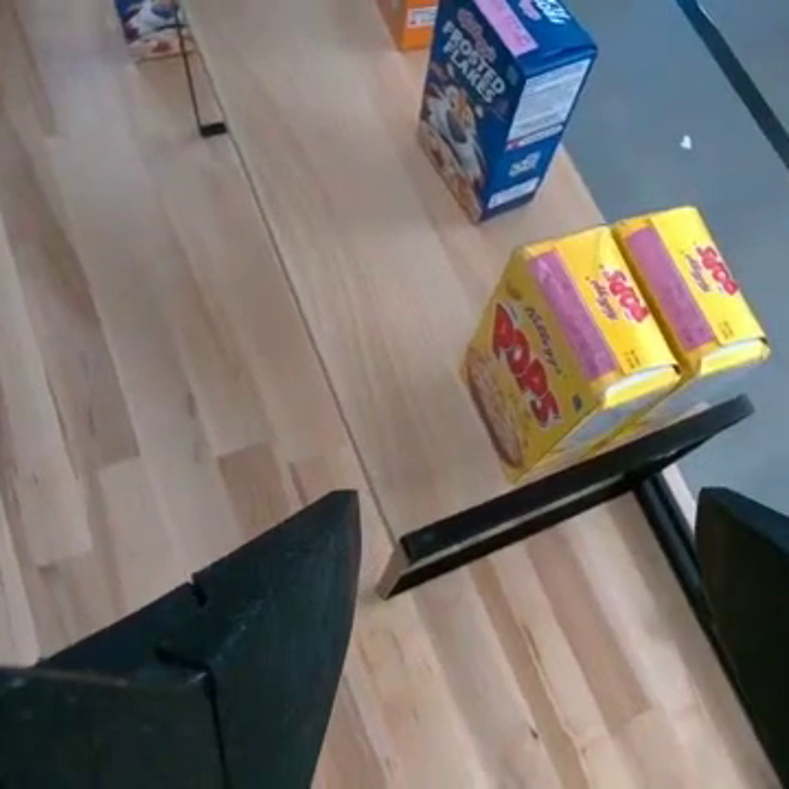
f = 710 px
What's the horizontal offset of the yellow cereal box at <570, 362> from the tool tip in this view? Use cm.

It comes to 2.8 centimeters to the right.

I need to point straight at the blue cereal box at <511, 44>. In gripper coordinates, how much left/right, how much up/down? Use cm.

Go 0.7 centimeters to the right and 9.1 centimeters up.

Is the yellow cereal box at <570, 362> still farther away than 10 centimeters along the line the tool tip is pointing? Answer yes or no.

Yes

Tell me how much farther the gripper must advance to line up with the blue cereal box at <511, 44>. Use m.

Roughly 0.259 meters ahead of the tips.

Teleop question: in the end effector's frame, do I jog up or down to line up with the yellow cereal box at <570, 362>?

The gripper should go down.

